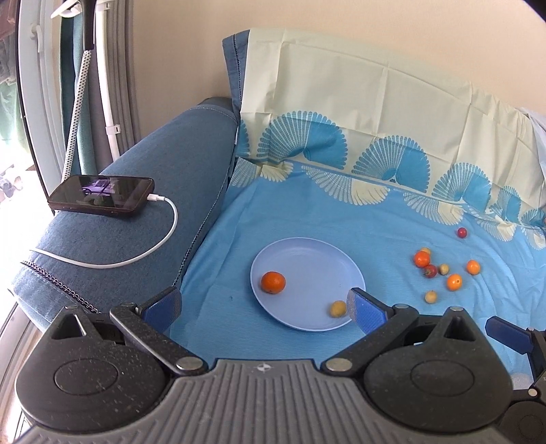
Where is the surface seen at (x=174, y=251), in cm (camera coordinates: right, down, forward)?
(-13.0, 3.3, 34.6)

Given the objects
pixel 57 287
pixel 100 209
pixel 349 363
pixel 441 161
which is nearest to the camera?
pixel 349 363

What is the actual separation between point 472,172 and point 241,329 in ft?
2.778

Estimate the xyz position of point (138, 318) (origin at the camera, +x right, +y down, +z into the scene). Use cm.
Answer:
(-4.7, 3.3, 8.2)

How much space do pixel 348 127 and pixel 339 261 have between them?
1.297 feet

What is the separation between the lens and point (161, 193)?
33.9 cm

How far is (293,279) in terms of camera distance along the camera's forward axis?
0.419 meters

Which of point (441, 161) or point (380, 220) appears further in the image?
point (441, 161)

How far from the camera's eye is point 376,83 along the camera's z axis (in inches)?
22.29

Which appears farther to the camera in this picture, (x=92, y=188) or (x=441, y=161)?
(x=441, y=161)

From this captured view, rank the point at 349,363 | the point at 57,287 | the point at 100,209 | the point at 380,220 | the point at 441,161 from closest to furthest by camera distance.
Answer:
the point at 349,363 → the point at 57,287 → the point at 100,209 → the point at 380,220 → the point at 441,161

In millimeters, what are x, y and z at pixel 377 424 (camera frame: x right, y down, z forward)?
(23, 41, 38)

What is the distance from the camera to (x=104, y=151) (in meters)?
0.682

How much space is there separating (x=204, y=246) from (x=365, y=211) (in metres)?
0.400

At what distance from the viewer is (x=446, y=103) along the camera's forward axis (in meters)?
0.553

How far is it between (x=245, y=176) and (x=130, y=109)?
598 mm

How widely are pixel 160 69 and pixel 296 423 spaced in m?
1.019

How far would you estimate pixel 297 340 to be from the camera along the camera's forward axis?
1.106 ft

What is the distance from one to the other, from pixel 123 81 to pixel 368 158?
0.877m

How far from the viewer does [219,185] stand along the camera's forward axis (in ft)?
1.801

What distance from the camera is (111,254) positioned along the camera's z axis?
9.39 inches

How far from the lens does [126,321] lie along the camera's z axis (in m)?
0.078

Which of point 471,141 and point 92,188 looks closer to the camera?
point 92,188
